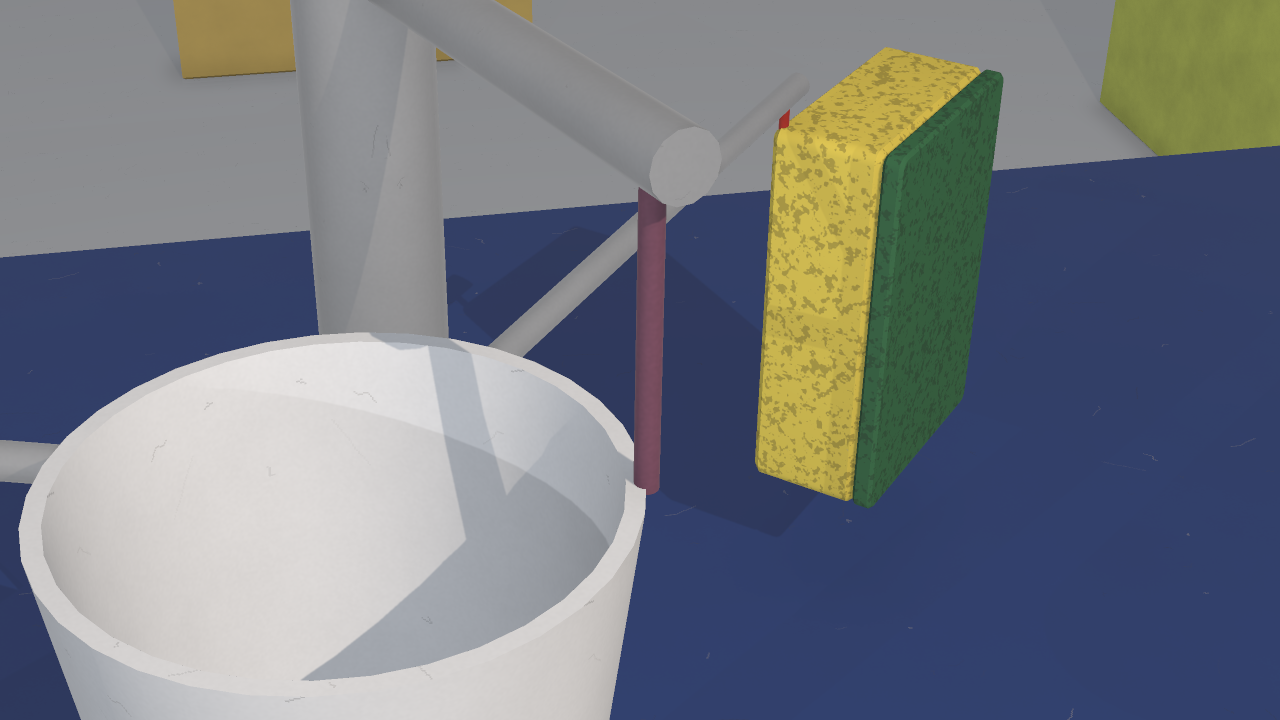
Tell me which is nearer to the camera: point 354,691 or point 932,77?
point 354,691

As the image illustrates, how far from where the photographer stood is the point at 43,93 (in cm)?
262.1

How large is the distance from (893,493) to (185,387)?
36.0cm

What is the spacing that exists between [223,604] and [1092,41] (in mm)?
2709

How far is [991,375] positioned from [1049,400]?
0.081 ft

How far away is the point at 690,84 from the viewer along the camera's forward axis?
8.808 ft

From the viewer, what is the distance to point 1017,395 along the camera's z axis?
0.668 metres

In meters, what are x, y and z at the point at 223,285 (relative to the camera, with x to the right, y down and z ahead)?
(-0.164, -0.029, 0.729)

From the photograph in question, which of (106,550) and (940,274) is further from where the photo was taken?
(940,274)

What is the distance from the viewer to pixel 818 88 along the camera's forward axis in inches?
105.49

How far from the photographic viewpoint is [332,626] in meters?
0.323

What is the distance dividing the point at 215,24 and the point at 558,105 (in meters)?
2.498

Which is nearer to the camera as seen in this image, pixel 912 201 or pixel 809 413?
pixel 912 201

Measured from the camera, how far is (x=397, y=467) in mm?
312

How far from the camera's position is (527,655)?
0.788 ft

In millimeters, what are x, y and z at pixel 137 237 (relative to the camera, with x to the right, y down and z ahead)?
(-612, -149, 2254)

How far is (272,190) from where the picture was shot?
7.774ft
